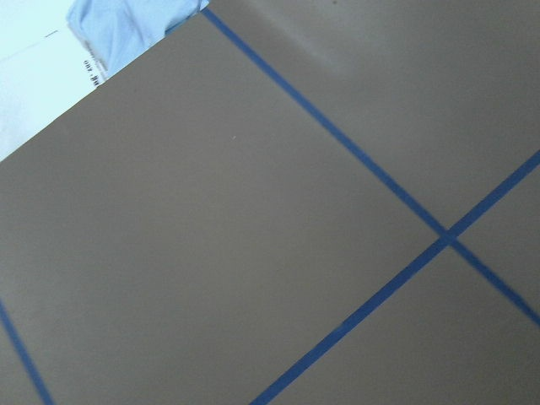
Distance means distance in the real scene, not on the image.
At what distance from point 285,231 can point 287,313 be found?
0.261 feet

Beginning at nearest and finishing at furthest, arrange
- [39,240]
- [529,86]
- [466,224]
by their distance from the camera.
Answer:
[466,224] → [529,86] → [39,240]

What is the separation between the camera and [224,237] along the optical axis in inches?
15.94

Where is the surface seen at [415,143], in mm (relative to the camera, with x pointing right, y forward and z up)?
(149, 403, 63)

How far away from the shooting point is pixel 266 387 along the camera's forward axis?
0.355 meters

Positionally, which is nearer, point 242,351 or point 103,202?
point 242,351

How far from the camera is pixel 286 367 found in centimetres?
35.7

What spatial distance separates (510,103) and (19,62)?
2.416 ft

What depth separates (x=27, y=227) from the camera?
44.7 cm

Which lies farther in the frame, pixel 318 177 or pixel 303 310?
pixel 318 177

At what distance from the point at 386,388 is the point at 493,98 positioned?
0.306 m

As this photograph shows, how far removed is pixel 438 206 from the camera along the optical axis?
379mm

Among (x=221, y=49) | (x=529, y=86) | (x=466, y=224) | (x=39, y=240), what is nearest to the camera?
(x=466, y=224)

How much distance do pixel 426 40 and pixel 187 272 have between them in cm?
36.3

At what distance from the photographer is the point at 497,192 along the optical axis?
1.227 feet

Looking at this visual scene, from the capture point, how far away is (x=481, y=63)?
1.373ft

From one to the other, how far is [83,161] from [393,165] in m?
0.350

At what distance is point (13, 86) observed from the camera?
25.64 inches

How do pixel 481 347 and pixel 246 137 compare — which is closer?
pixel 481 347

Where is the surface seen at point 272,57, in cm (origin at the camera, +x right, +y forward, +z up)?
(0.2, 46.5, 17.4)

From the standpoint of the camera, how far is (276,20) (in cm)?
48.1

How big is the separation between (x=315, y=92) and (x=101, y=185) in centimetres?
26.5

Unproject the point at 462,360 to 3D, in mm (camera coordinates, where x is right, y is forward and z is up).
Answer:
(164, 335, -133)
